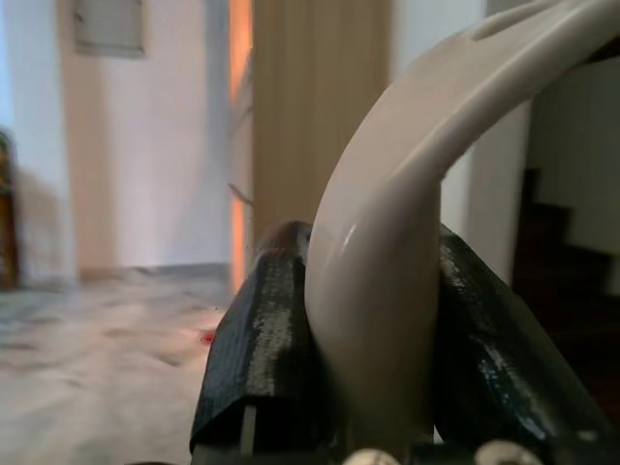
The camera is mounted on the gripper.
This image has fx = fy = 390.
### Find the distance between the point at 339,413 and the camera. Report lengths in centimetres. No need to be exact.
6cm from the camera.

### Find the distance between the point at 577,438 and the camera. Report lengths in centimetres. No need to be exact.
7cm from the camera.

### Find the distance between the point at 488,221 and the camera. Report lengths in centimetres. No need to be exact.
88cm from the camera.

### Find the distance between the point at 364,398 and the camera. Report lengths in centimetres. No need to be exact.
6cm from the camera.

